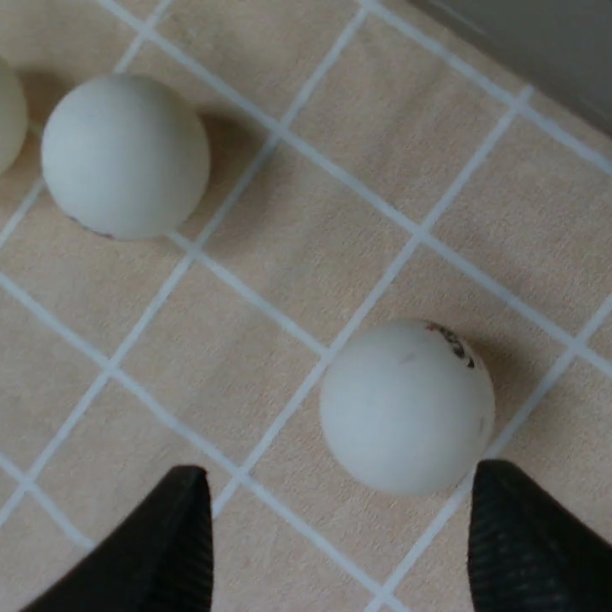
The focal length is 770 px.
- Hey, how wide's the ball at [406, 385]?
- Around 1.5 inches.
